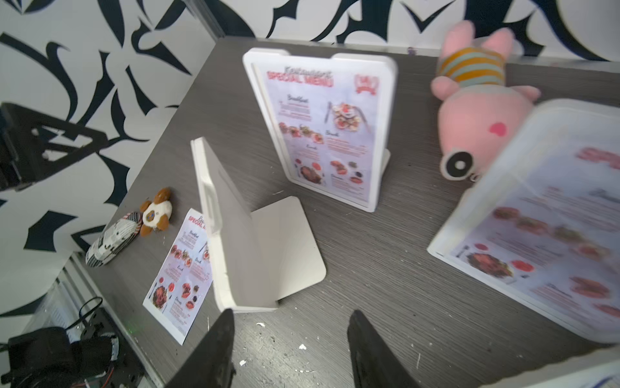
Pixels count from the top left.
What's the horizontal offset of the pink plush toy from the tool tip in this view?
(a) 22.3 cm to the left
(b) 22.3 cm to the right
b
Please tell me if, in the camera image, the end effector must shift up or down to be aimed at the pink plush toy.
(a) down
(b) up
b
